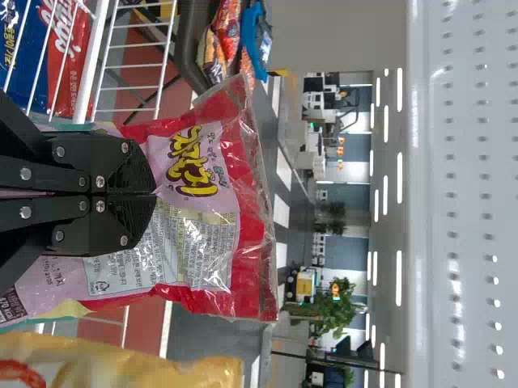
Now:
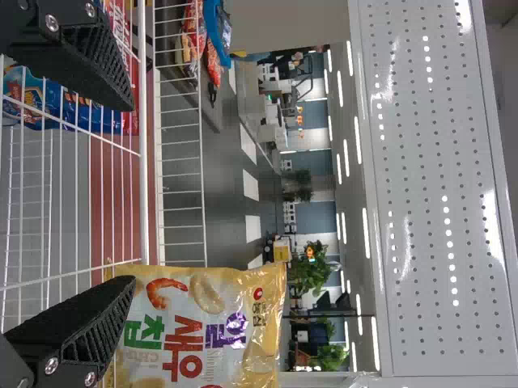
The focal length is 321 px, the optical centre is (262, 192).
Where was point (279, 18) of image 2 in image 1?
[326, 38]
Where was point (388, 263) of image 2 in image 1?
out of view
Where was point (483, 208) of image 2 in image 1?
out of view
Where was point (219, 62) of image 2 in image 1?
[253, 74]
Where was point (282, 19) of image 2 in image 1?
[328, 39]
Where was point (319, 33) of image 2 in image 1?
[368, 56]
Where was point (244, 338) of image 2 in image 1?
out of view
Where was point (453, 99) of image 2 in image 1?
out of view
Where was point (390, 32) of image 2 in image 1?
out of view
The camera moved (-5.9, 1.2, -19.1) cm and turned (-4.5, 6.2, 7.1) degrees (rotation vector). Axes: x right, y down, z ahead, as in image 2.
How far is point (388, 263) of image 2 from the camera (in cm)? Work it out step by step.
Same point in image 1: out of view, so can't triangulate
Depth by eye ≈ 44.4 cm
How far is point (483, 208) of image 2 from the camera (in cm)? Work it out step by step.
Same point in image 1: out of view, so can't triangulate
Depth by eye ≈ 44.0 cm
